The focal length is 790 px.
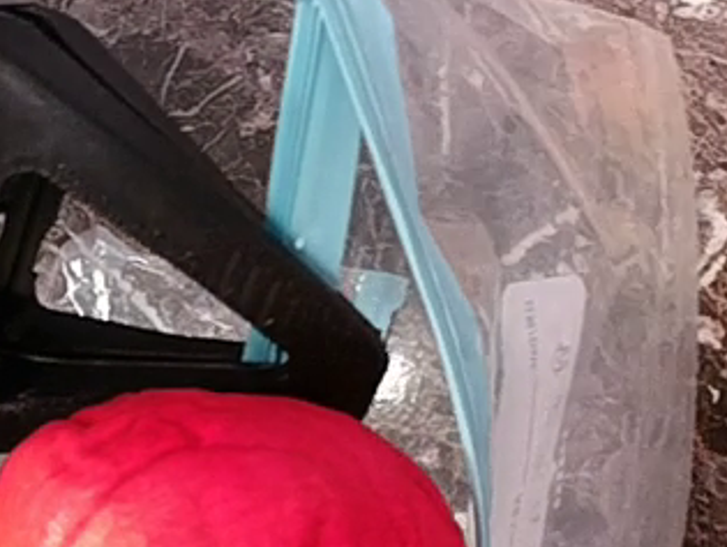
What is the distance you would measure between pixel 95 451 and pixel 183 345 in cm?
4.7

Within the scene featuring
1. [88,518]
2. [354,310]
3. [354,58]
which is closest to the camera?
[88,518]

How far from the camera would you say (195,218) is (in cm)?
10.2

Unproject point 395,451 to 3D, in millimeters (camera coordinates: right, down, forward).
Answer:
(4, 22, 95)

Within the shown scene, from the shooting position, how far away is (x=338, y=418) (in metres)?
0.095

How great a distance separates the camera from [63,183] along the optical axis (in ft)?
0.304

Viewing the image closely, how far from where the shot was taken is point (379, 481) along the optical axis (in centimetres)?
8.7

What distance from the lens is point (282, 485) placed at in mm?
79

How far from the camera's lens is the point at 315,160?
0.360 ft

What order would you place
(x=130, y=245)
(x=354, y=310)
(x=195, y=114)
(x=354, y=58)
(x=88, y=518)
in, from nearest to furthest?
(x=88, y=518) → (x=354, y=58) → (x=354, y=310) → (x=130, y=245) → (x=195, y=114)

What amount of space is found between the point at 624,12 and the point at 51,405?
30.8cm

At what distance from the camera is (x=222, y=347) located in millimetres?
125

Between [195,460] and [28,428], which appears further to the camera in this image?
[28,428]

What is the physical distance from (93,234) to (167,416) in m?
0.276

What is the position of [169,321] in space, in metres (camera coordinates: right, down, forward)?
(-0.077, 0.019, 0.308)

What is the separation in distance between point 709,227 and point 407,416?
0.131 m

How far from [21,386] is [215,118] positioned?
267mm

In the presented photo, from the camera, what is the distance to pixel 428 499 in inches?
3.56

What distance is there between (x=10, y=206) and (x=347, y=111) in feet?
0.156

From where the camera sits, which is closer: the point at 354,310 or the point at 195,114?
the point at 354,310

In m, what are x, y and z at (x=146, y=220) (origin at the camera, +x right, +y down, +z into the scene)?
(-0.028, -0.007, 0.099)

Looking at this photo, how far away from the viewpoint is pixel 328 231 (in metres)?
0.116

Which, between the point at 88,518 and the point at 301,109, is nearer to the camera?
the point at 88,518
